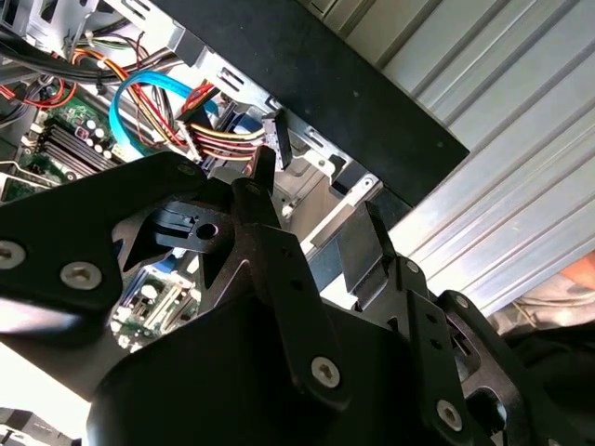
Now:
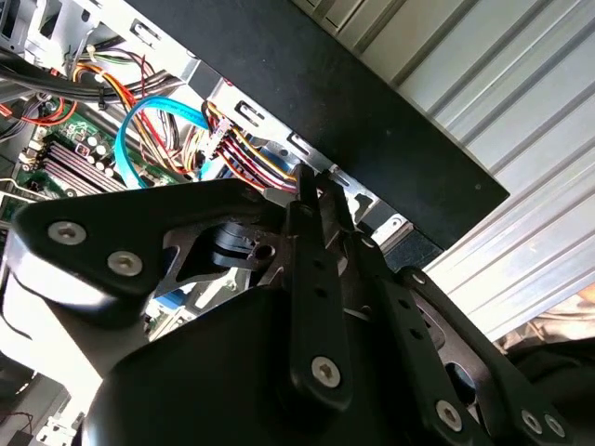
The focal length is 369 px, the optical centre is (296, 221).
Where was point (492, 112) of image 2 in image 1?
[472, 94]
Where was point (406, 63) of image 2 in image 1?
[389, 46]
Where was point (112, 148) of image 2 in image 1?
[110, 131]
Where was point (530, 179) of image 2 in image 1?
[511, 159]
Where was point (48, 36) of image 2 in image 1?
[48, 20]
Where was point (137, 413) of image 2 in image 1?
on the gripper
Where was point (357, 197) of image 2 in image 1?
[331, 158]
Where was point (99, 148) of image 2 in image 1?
[98, 131]
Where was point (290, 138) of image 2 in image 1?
[268, 102]
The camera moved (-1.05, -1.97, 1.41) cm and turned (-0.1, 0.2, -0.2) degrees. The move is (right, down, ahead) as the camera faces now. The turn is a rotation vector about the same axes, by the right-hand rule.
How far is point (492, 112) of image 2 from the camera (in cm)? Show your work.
Same point in image 1: (472, 94)
Lens distortion: small
With the camera's turn undone = (472, 94) rotated by (0.1, -0.2, 0.2) degrees = (471, 94)
Parallax in x = 471 - 492 = -21 px
Pixels from centre = 471 - 296 = 175 px
Depth = (focal length × move right - pixels from centre × move ahead) / parallax = (369 × (-1.05) - 175 × 1.41) / (-21) = (-387.45 - 246.75) / (-21) = -634.2 / (-21) = 30.2 cm
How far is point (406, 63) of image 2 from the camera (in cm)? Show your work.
Same point in image 1: (389, 46)
Lens distortion: small
With the camera's turn undone = (389, 46) rotated by (0.1, -0.2, 0.2) degrees = (388, 46)
Parallax in x = 388 - 406 = -18 px
Pixels from centre = 388 - 296 = 92 px
Depth = (focal length × move right - pixels from centre × move ahead) / parallax = (369 × (-1.05) - 92 × 1.41) / (-18) = (-387.45 - 129.72) / (-18) = -517.17 / (-18) = 28.7 cm
